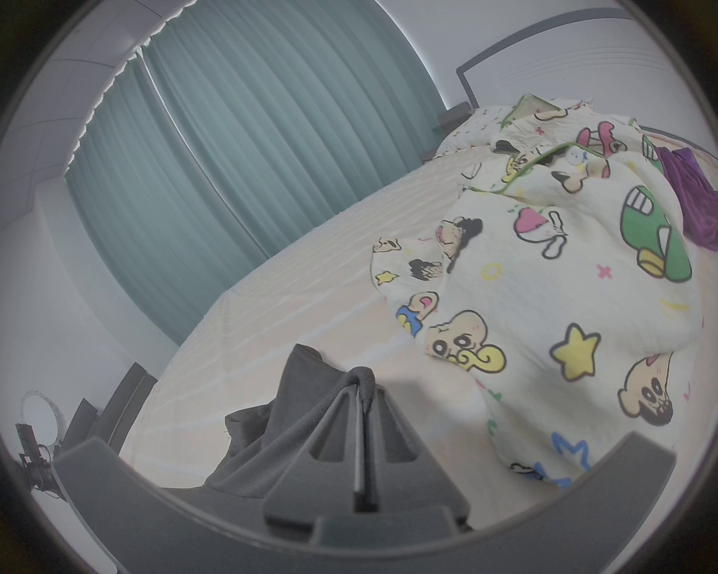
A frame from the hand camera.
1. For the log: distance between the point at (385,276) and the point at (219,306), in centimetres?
94
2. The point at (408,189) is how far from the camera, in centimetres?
60
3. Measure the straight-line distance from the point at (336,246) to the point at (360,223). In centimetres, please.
12
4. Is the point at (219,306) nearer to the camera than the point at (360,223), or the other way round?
point at (360,223)
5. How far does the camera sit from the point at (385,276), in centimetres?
19
